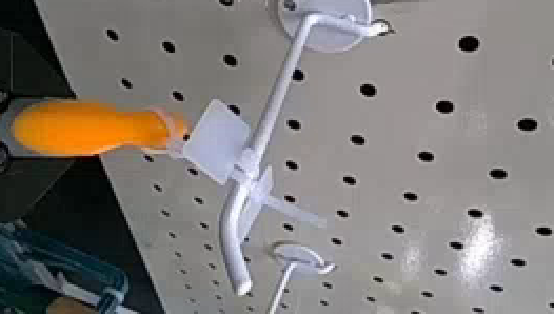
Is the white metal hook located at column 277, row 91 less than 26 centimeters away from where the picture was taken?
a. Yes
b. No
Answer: a. Yes
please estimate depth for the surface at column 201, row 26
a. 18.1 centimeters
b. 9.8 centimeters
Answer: a. 18.1 centimeters
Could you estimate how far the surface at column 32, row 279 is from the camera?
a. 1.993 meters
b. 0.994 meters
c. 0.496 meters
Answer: c. 0.496 meters
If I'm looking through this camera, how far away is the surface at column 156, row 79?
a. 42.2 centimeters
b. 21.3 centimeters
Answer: b. 21.3 centimeters
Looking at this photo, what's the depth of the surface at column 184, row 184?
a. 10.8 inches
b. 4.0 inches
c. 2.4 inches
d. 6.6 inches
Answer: a. 10.8 inches
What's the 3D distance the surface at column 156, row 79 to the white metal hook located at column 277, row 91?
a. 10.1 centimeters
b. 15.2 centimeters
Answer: a. 10.1 centimeters
